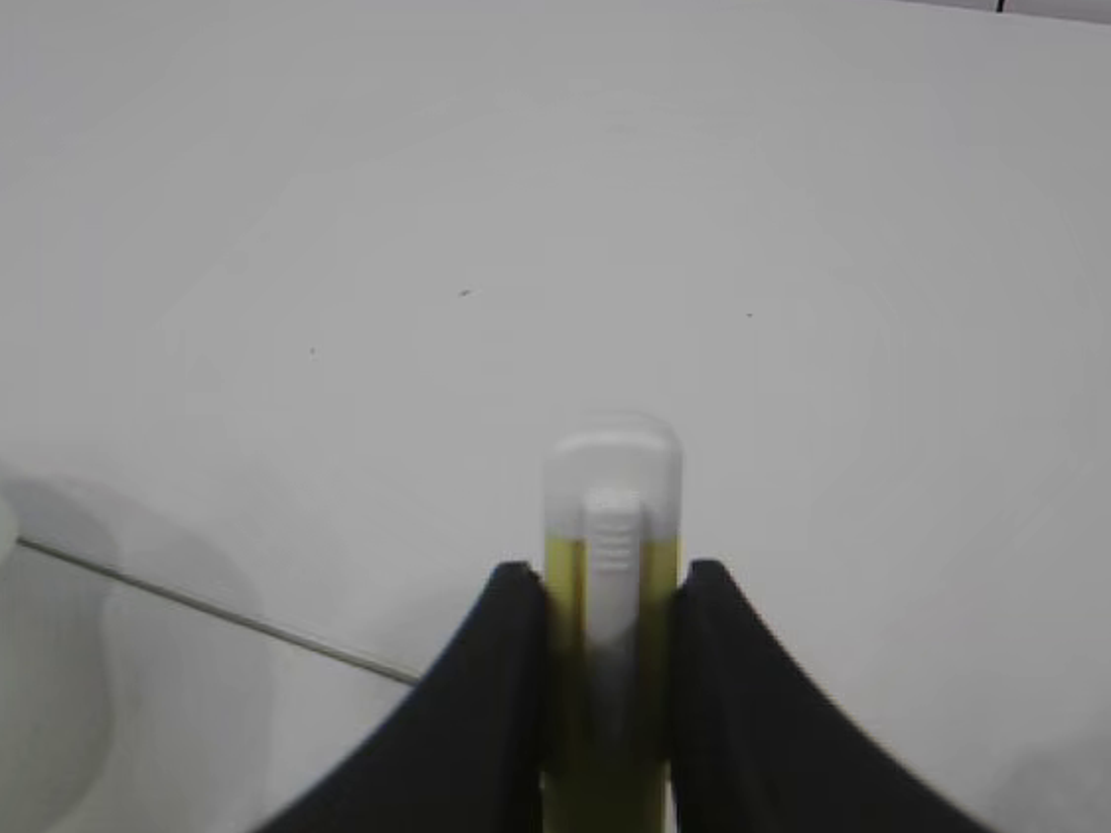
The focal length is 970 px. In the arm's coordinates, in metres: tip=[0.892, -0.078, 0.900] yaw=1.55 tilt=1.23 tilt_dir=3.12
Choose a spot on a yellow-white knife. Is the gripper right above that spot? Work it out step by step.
Yellow-white knife: pixel (608, 524)
Spot straight below the gripper: (602, 589)
Gap right in the picture ≈ 0.001 m
Gap up in the picture ≈ -0.001 m
Picture right, in the arm's axes = (cos(yaw), sin(yaw)) = (cos(1.55), sin(1.55)) = (0.021, 1.000)
Picture up, in the arm's axes = (-sin(yaw), cos(yaw)) = (-1.000, 0.021)
Move = gap right × picture right + gap up × picture up = 0.001 × (0.021, 1.000) + (-0.001) × (-1.000, 0.021) = (0.001, 0.001) m
Goal = tip + move = (0.892, -0.078) + (0.001, 0.001) = (0.893, -0.077) m
Length of the move = √(0.001² + 0.001²) = 0.001 m
Lined up (within 0.02 m)? 0.001 < 0.02, so yes
